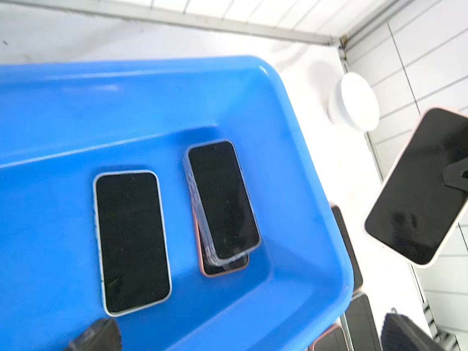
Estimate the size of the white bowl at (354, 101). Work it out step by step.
Physical span ≈ 11.2 cm
Edge pixels: (349, 126), (362, 77)
Span in the image = √((362 - 349)² + (126 - 77)²) = 51 px
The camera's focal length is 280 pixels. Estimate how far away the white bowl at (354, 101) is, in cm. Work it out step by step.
Distance from the camera = focal length · physical span / span in the image = 280 · 11.2 / 51 = 61.5 cm
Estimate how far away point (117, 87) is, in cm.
26.2
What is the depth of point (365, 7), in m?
0.633
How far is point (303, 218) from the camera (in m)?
0.358
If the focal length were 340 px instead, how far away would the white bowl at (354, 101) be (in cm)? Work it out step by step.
Distance from the camera = focal length · physical span / span in the image = 340 · 11.2 / 51 = 74.7 cm
